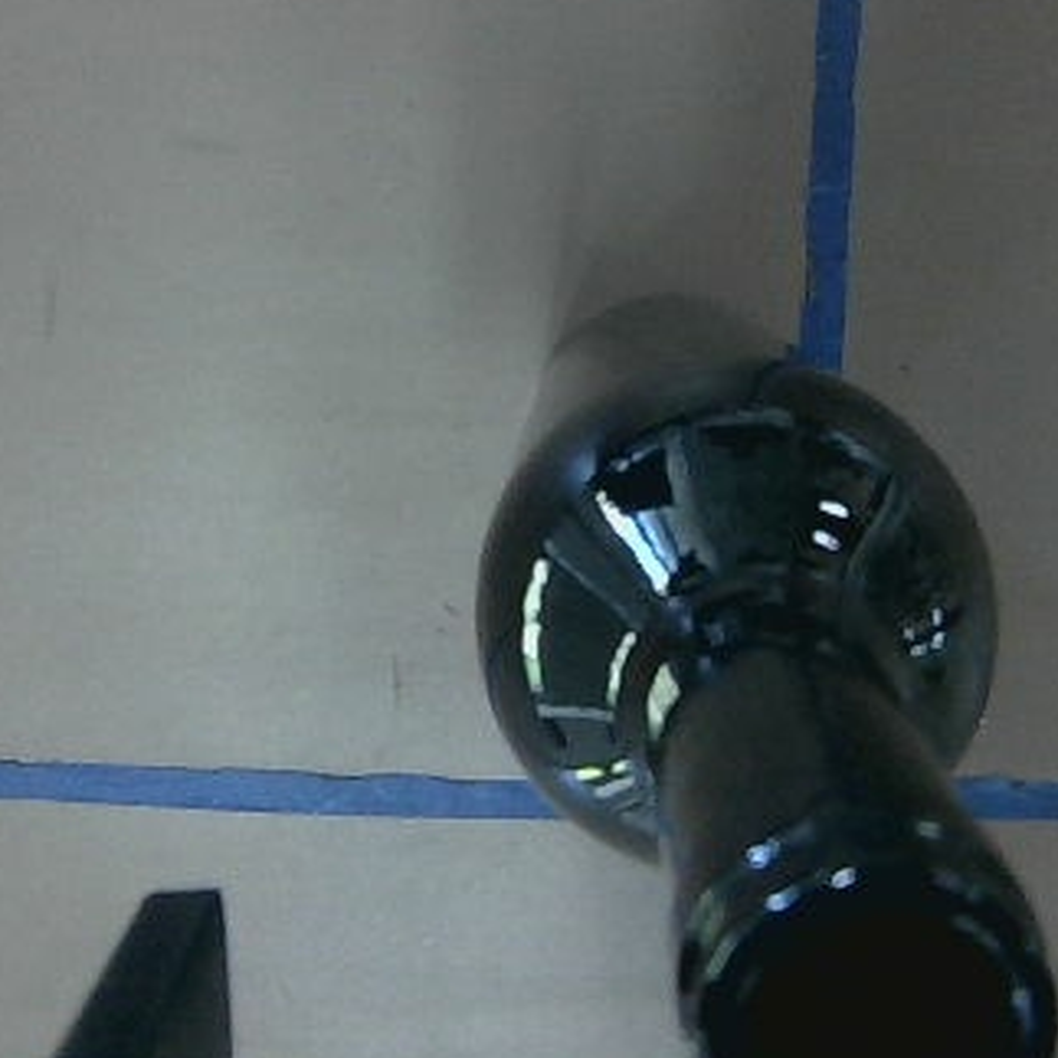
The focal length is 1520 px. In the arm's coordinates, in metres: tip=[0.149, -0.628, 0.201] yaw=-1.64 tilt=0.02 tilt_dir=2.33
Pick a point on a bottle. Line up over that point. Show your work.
Bottle: at (738, 617)
Going straight down, the gripper lands at: (664, 804)
Offset right in the picture ~ 0.008 m
Offset up in the picture ~ 0.028 m
Picture right, in the arm's axes = (cos(yaw), sin(yaw)) = (cos(-1.64), sin(-1.64)) = (-0.069, -0.998)
Picture up, in the arm's axes = (-sin(yaw), cos(yaw)) = (0.998, -0.069)
Move = offset right * picture right + offset up * picture up = 0.008 * (-0.069, -0.998) + 0.028 * (0.998, -0.069) = (0.027, -0.010) m
New position = tip + move = (0.149, -0.628) + (0.027, -0.010) = (0.176, -0.638) m
Length of the move = sqrt(0.027**2 + (-0.010)**2) = 0.029 m
Lined up before moving (within 0.02 m)? 0.029 >= 0.02, so no
